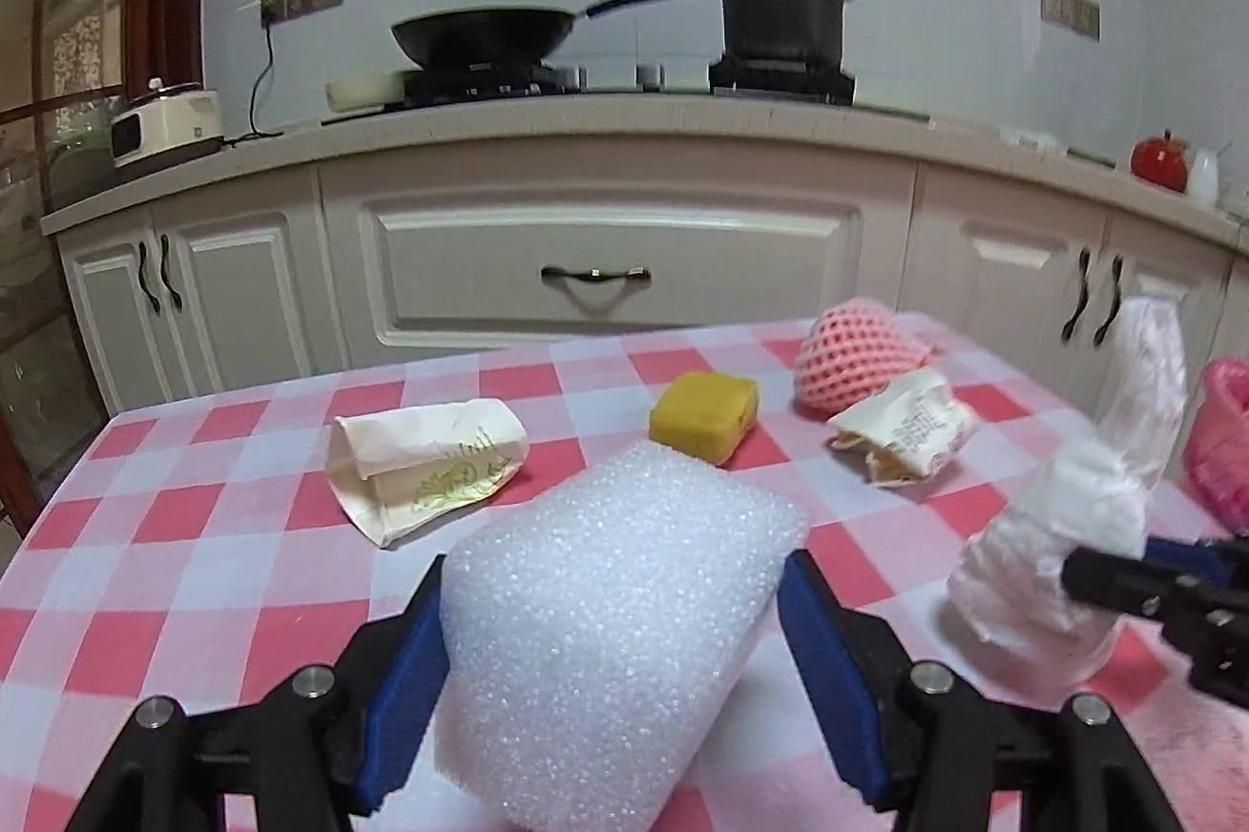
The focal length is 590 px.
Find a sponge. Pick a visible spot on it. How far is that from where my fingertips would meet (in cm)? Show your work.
Where the fingertips would meet: pixel (622, 571), depth ≈ 13.1 cm
Sponge: pixel (702, 416), depth ≈ 31.2 cm
Ahead = object depth − fingertip depth = 31.2 − 13.1 = 18.1 cm
Right of the fingertips ≈ 4.2 cm
Down from the fingertips ≈ -3.6 cm
Total distance = √(ahead² + right² + down²) = √(18.1² + 4.2² + (-3.6)²) = 18.9 cm
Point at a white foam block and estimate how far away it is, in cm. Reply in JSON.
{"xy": [602, 614], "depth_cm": 10.3}
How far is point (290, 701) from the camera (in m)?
0.068
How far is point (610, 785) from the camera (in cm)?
9.9
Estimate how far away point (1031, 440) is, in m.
0.347
